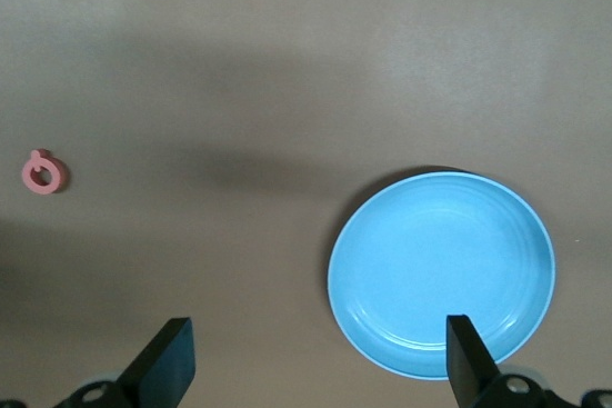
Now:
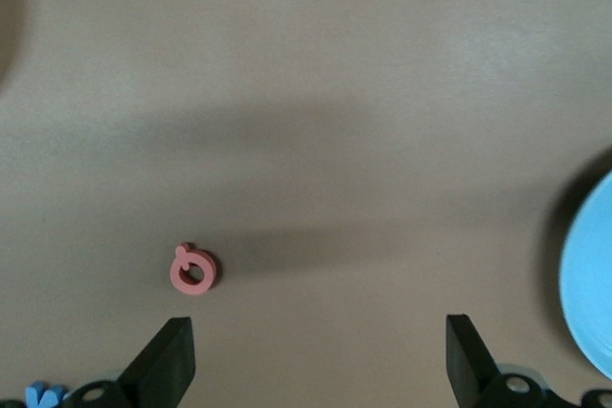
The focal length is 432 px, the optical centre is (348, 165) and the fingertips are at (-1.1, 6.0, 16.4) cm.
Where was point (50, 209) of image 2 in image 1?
out of view
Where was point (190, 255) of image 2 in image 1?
[44, 160]
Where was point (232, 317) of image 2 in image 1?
[69, 220]
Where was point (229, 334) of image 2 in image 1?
[63, 233]
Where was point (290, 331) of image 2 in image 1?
[114, 244]
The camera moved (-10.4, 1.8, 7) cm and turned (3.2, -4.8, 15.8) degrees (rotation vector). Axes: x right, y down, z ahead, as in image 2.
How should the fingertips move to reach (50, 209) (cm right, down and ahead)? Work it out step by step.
In image 1: out of view, so can't triangulate
Estimated depth: about 31.5 cm
Right of the camera: about -22.1 cm
Down from the camera: about 3.3 cm
From the fingertips = (right, down, depth) - fingertips = (-22.1, 3.3, 31.5) - (-1.1, 6.0, 16.4) = (-21.0, -2.7, 15.1) cm
Would closing now pinch that exact spot? no
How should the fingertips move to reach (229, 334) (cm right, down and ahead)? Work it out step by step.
In image 1: (63, 233)
Lens distortion: small
Without the rotation = (63, 233) rotated by (-3.2, 4.8, -15.8) degrees = (139, 322)
Shift in x = 139 - 229 = -90 px
Pixels from centre = 139 - 348 = -209 px
Depth = (focal length * move right - pixels from centre * move ahead) / shift = (432 * (-10.4) - (-209) * 7) / (-90) = (-4492.8 - (-1463)) / (-90) = -3029.8 / (-90) = 33.7 cm
Right of the camera: about -9.4 cm
Down from the camera: about 13.3 cm
From the fingertips = (right, down, depth) - fingertips = (-9.4, 13.3, 33.7) - (-1.1, 6.0, 16.4) = (-8.3, 7.3, 17.3) cm
Would closing now pinch that exact spot? no
